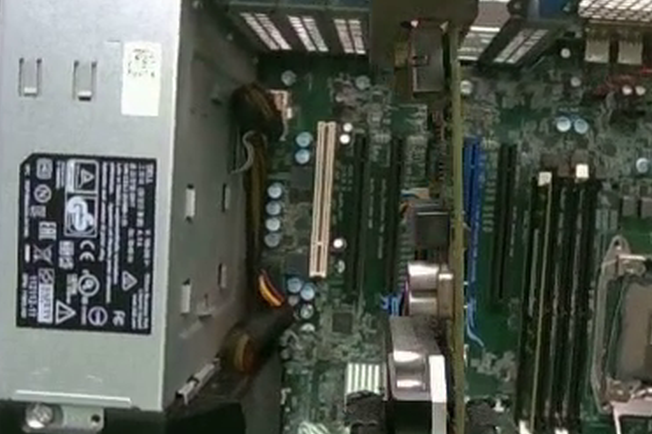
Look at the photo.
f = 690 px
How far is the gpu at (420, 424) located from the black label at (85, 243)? It comes to 16.9 centimeters.
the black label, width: Maybe 4.9 centimeters.
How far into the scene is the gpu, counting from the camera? Estimated at 13.0 centimeters.
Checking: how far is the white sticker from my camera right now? 24.9 centimeters.
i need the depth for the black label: Close to 25.1 centimeters.
